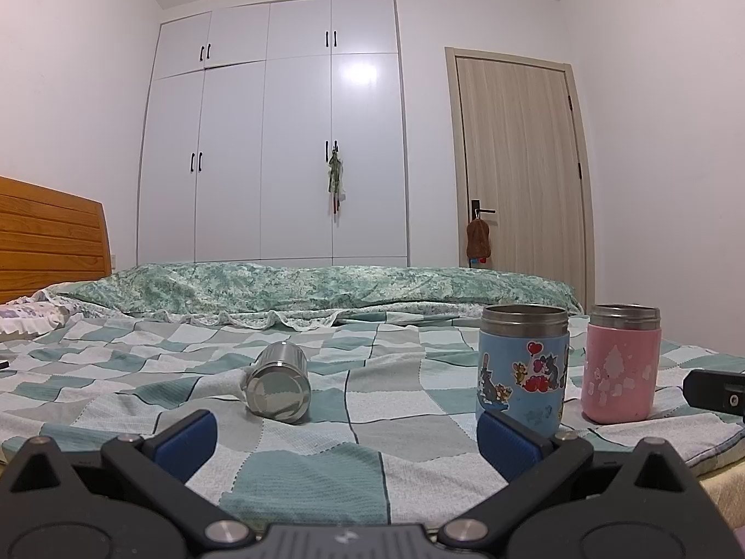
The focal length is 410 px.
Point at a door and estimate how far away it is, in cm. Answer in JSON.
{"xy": [520, 166], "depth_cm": 231.0}
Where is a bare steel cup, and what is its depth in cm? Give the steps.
Pixel: (279, 390)
Edges: (246, 373), (310, 388)
Size in pixels = √((310 − 246)² + (388 − 373)²) = 66 px
Real size ≈ 6.5 cm
Distance from the camera = focal length × real size / size in pixels = 410 × 6.5 / 66 = 40.4 cm
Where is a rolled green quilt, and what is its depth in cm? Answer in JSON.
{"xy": [330, 286], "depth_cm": 124.3}
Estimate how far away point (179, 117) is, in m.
2.363
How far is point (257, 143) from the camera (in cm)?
235.9
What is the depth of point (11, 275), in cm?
121.8
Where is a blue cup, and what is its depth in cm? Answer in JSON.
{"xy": [522, 366], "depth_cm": 30.8}
